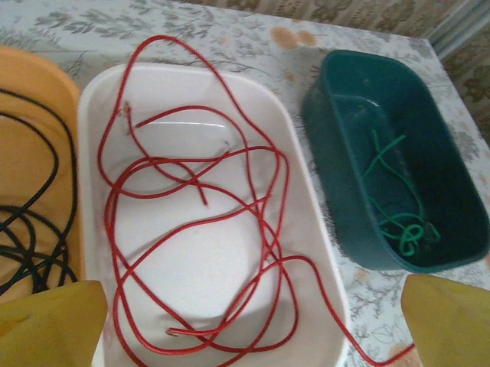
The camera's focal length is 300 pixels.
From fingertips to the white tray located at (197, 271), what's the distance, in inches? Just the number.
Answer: 6.2
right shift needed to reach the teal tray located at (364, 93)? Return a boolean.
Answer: True
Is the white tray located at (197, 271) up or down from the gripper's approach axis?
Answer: down
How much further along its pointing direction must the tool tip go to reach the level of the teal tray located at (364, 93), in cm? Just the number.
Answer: 33.7
